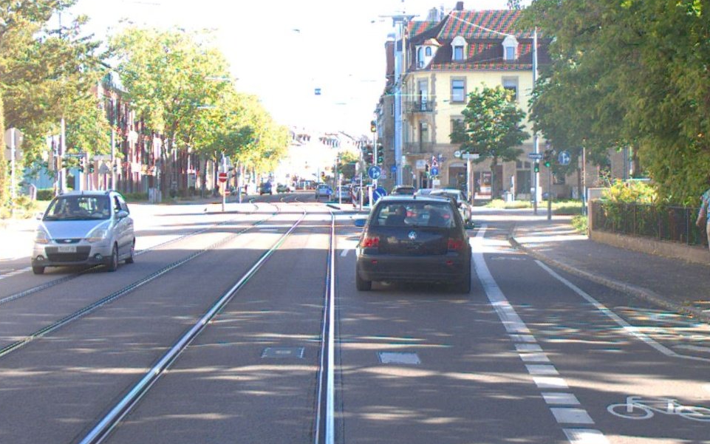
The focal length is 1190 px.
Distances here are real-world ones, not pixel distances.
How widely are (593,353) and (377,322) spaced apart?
9.91 ft

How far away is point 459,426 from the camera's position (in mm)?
7762

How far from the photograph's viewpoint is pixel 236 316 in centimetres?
1432

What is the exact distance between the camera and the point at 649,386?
31.4ft

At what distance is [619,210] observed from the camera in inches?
1192

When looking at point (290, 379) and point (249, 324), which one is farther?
point (249, 324)

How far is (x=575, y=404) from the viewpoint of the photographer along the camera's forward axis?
869cm

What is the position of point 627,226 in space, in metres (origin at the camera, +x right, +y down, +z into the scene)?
(6.80, 0.11, 29.59)

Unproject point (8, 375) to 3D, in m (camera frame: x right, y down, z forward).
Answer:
(-2.87, 1.21, 10.03)

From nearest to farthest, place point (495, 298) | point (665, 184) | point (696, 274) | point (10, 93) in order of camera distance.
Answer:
point (495, 298) < point (696, 274) < point (665, 184) < point (10, 93)

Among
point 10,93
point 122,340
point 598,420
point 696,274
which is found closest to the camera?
point 598,420

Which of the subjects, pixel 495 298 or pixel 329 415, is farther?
pixel 495 298

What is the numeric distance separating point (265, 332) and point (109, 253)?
10.3m

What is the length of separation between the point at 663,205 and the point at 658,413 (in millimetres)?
18305

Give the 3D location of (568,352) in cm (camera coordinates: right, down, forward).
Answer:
(203, 118, 1134)

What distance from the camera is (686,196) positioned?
79.0 ft

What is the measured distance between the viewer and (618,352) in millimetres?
11429

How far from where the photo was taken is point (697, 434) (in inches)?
302

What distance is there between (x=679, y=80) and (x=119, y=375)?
1208 centimetres

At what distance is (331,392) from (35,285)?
11579mm

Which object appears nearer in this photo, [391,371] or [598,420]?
[598,420]

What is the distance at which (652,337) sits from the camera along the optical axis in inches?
495

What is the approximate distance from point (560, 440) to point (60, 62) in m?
45.8
